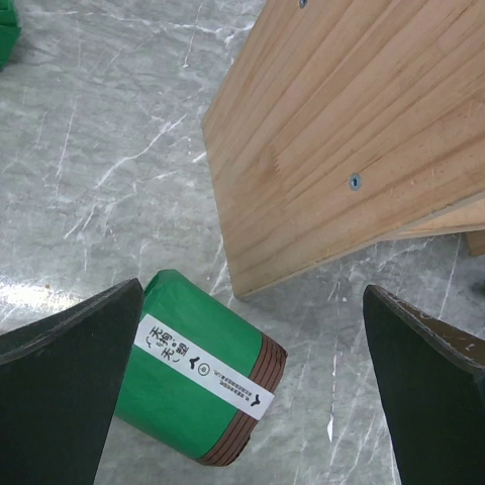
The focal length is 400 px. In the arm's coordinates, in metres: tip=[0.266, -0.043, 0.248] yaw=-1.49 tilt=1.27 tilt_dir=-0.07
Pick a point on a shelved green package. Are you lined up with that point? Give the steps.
Shelved green package: pixel (190, 341)
Spot straight below the gripper: (170, 331)
Gap right in the picture ≈ 0.014 m
Gap up in the picture ≈ -0.004 m
Picture right, in the arm's axes = (cos(yaw), sin(yaw)) = (cos(-1.49), sin(-1.49)) = (0.081, -0.997)
Picture up, in the arm's axes = (-sin(yaw), cos(yaw)) = (0.997, 0.081)
Move = gap right * picture right + gap up * picture up = 0.014 * (0.081, -0.997) + (-0.004) * (0.997, 0.081) = (-0.003, -0.014) m
Goal = tip + move = (0.266, -0.043) + (-0.003, -0.014) = (0.263, -0.057) m
Distance to move = sqrt((-0.003)^2 + (-0.014)^2) = 0.014 m
Lined up (within 0.02 m)? 0.014 < 0.02, so yes
